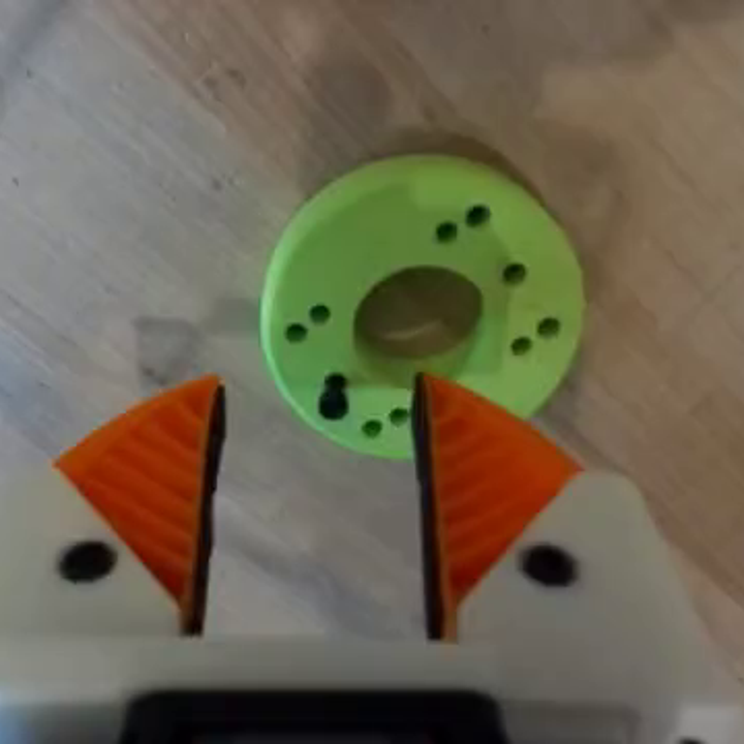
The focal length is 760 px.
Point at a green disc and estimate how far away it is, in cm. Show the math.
Location: (395, 300)
Edge pixels: (266, 352), (571, 248)
Apparent size = √((571 - 266)² + (352 - 248)²) = 322 px
Real size ≈ 8.5 cm
Distance from the camera = focal length · real size / apparent size = 760 · 8.5 / 322 = 20.1 cm
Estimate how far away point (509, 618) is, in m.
0.107
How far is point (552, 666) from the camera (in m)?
0.100
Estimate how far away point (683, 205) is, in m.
0.209
